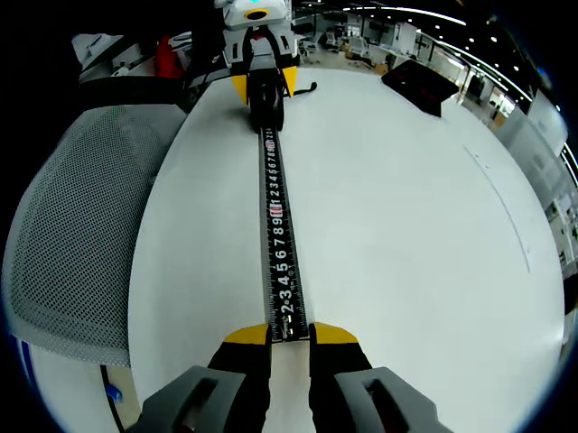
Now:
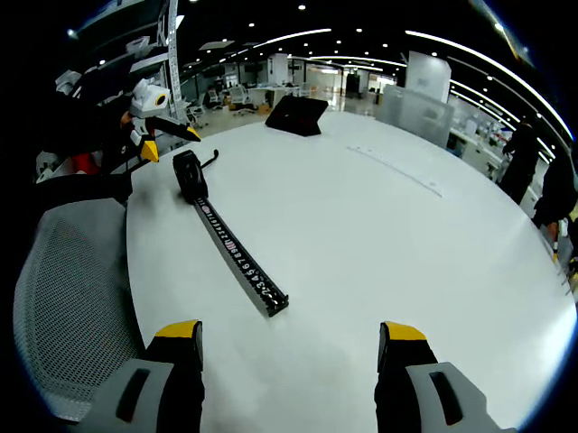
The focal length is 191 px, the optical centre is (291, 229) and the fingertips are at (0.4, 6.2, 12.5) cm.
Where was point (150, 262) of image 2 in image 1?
[178, 189]
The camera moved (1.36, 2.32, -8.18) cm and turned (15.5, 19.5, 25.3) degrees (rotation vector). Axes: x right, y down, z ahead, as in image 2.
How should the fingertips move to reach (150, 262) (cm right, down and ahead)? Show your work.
Same point in image 1: (178, 189)
Lens distortion: too large to triangulate
Depth ≈ 21.4 cm
Right of the camera ≈ -19.9 cm
Down from the camera ≈ 4.7 cm
From the fingertips = (right, down, depth) - fingertips = (-19.9, 4.7, 21.4) - (0.4, 6.2, 12.5) = (-20.3, -1.5, 8.9) cm
Is that point where the fingertips would close? no
